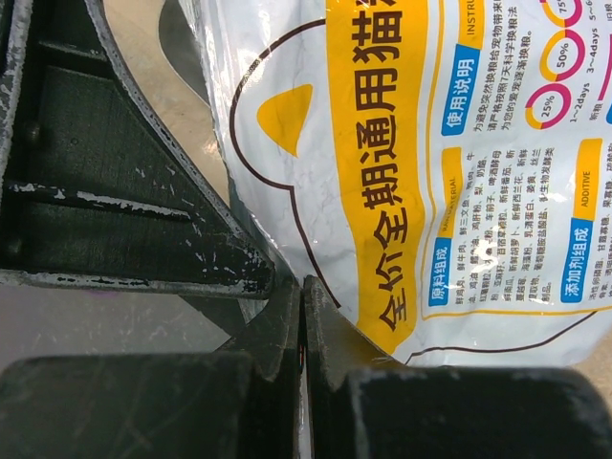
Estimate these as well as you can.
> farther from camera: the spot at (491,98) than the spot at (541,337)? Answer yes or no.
no
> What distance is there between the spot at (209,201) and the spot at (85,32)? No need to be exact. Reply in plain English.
56 millimetres or so.
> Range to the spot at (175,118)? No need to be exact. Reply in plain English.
It's roughly 405 millimetres from the lens.
